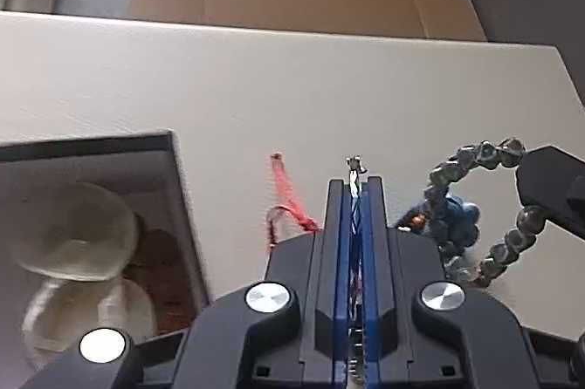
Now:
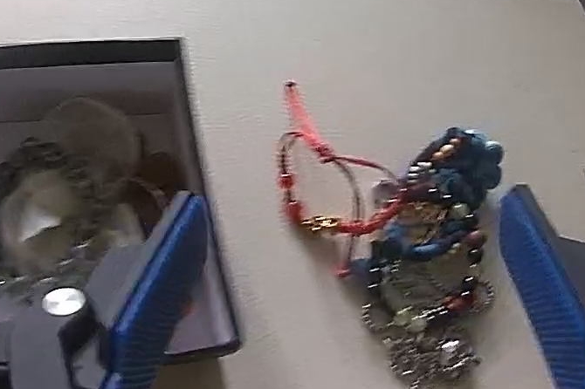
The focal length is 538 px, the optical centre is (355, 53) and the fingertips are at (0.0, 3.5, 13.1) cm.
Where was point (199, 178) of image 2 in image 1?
[194, 264]
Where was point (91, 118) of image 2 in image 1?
[91, 201]
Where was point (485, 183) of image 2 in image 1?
[463, 242]
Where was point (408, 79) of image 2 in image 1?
[387, 145]
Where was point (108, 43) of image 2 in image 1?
[105, 138]
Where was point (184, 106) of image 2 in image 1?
[177, 198]
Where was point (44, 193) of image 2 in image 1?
[52, 272]
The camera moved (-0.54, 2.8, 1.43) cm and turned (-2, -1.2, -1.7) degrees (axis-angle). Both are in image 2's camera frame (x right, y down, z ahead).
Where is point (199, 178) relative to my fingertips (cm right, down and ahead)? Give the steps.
Same point in image 1: (194, 264)
Lens distortion: too large to triangulate
Depth ≈ 17.5 cm
Right of the camera ≈ -5.3 cm
Down from the camera ≈ 4.3 cm
Offset = (right, down, depth) - fingertips = (-5.3, 4.3, 17.5) - (0.0, 3.5, 13.1) = (-5.3, 0.8, 4.4) cm
Between the fingers? no
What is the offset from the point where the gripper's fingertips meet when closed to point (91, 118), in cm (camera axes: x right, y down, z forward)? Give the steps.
Same point in image 1: (91, 201)
Lens distortion: too large to triangulate
Depth ≈ 19.9 cm
Right of the camera ≈ -10.8 cm
Down from the camera ≈ 2.6 cm
Offset = (right, down, depth) - fingertips = (-10.8, 2.6, 19.9) - (0.0, 3.5, 13.1) = (-10.8, -0.9, 6.8) cm
Between the fingers? no
